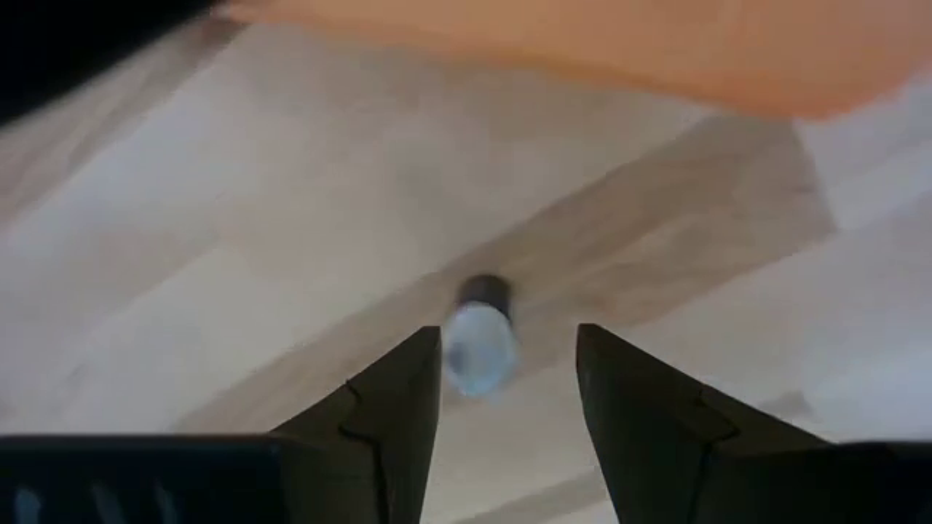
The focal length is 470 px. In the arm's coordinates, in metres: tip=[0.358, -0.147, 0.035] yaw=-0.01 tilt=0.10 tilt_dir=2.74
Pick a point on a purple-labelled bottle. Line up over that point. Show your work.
Purple-labelled bottle: at (478, 334)
Where the gripper would land: (514, 284)
Error right in the picture: about -0.010 m
Error up in the picture: about -0.005 m
Picture right, in the arm's axes = (cos(yaw), sin(yaw)) = (cos(-0.01), sin(-0.01)) = (1.000, -0.010)
Picture up, in the arm's axes = (-sin(yaw), cos(yaw)) = (0.010, 1.000)
Move = error right * picture right + error up * picture up = -0.010 * (1.000, -0.010) + (-0.005) * (0.010, 1.000) = (-0.010, -0.005) m
New position = tip + move = (0.358, -0.147) + (-0.010, -0.005) = (0.348, -0.152) m
Distance to move = sqrt((-0.010)^2 + (-0.005)^2) = 0.011 m
Lined up before the move (within 0.02 m)? 0.011 < 0.02, so yes
